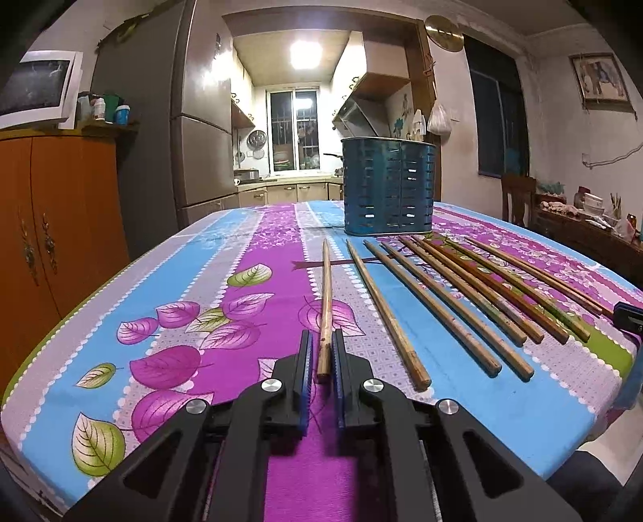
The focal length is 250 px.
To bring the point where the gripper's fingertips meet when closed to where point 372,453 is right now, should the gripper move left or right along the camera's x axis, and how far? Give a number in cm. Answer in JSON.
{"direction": "right", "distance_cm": 2.0}

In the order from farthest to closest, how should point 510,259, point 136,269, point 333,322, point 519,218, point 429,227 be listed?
point 519,218
point 429,227
point 136,269
point 510,259
point 333,322

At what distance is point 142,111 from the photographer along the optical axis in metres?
0.62

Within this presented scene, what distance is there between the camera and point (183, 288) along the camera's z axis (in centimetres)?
21.2

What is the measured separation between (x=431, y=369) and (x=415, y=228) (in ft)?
0.93

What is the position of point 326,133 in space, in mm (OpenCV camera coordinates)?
(86, -2087, 3277)

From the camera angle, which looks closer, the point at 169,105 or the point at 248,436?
the point at 248,436

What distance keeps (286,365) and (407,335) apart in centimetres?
7.8

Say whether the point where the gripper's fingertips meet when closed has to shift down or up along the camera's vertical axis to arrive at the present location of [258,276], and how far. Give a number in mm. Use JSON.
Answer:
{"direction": "up", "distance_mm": 32}

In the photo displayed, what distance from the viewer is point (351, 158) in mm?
316

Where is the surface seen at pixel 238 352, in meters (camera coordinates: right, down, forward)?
(-0.046, 0.045, 0.131)

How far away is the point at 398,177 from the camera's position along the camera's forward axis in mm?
318

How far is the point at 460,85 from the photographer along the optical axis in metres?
1.19

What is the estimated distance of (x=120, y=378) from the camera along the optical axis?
0.326 ft

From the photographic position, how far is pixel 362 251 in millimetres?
288

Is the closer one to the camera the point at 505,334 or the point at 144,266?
the point at 505,334

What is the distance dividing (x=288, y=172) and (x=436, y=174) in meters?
2.48

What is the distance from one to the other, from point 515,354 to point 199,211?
0.99 metres

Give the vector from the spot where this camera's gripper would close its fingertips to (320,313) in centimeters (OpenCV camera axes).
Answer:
(0.0, -0.8, 3.7)

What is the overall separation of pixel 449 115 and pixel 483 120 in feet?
1.35

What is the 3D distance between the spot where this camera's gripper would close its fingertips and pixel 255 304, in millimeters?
71

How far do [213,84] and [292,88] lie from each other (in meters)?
2.83

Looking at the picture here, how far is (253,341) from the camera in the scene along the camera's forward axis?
141 mm

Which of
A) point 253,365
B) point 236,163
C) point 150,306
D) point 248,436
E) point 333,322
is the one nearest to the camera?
point 248,436

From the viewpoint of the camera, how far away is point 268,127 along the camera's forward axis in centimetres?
315.6

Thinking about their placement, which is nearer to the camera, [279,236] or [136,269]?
[136,269]

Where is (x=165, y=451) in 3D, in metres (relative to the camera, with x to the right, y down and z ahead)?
(-0.042, 0.048, 0.044)
